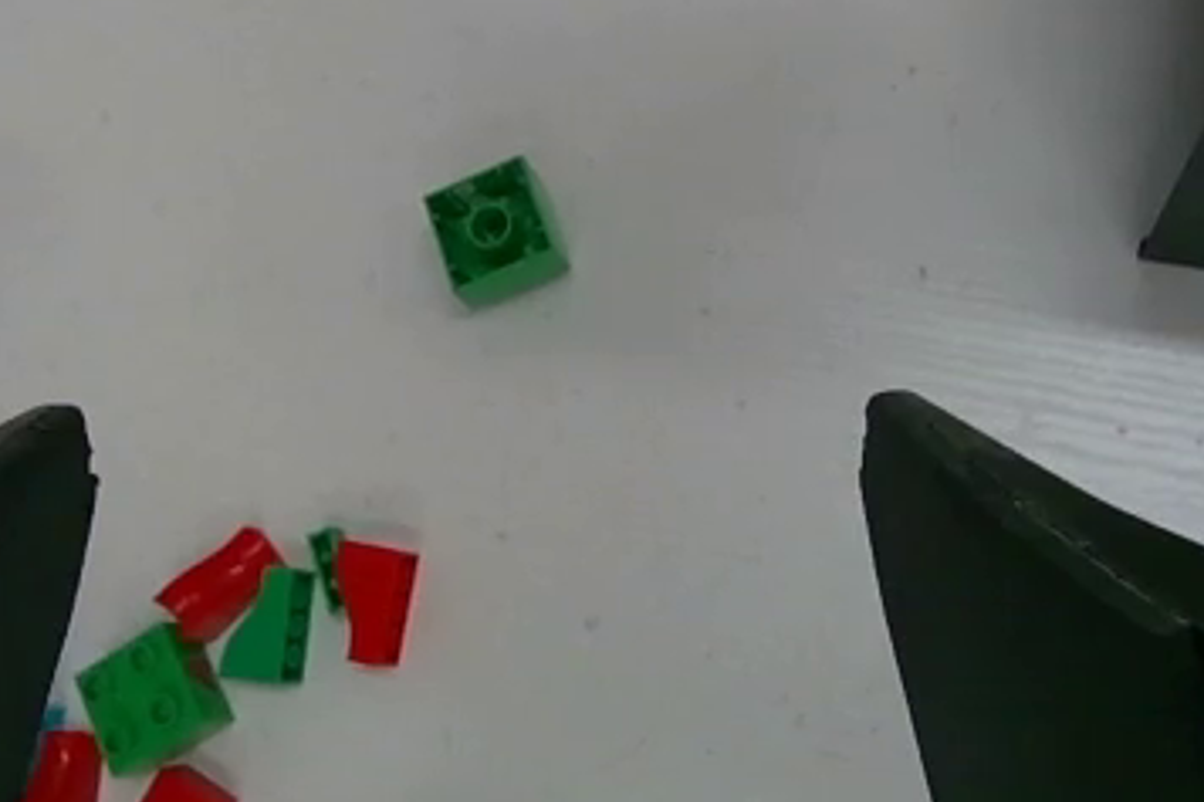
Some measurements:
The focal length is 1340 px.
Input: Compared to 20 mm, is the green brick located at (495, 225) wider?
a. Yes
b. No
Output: a
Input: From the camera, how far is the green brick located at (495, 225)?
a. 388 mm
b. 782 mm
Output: a
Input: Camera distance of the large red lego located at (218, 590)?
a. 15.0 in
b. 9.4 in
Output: a
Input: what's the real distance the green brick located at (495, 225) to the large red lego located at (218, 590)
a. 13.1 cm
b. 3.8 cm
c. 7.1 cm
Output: a
